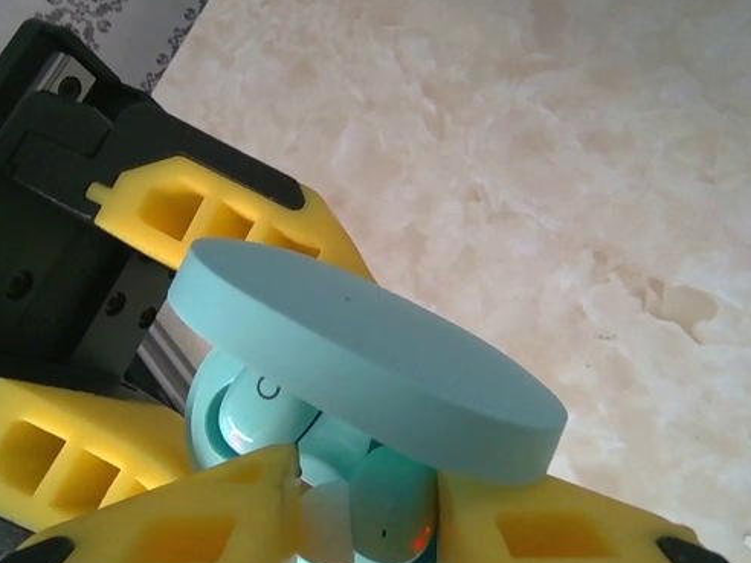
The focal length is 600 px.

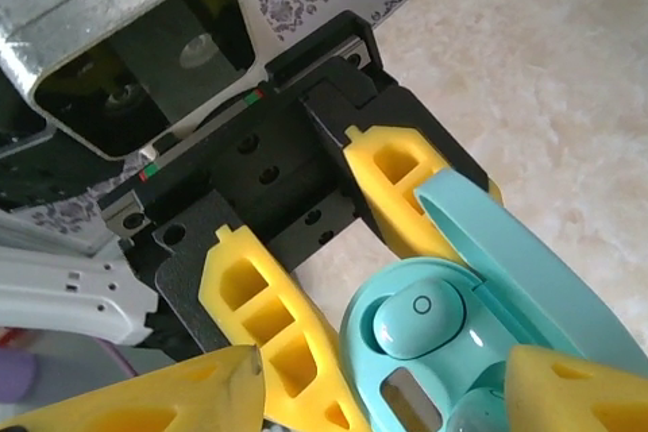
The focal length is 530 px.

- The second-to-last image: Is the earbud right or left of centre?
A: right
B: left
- B: left
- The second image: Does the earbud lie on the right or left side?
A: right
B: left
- A: right
